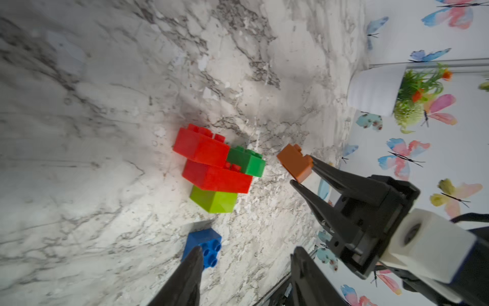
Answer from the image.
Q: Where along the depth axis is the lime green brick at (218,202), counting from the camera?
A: About 0.156 m.
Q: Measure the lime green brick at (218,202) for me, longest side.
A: Roughly 0.044 m.
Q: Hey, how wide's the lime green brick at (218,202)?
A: Close to 0.019 m.
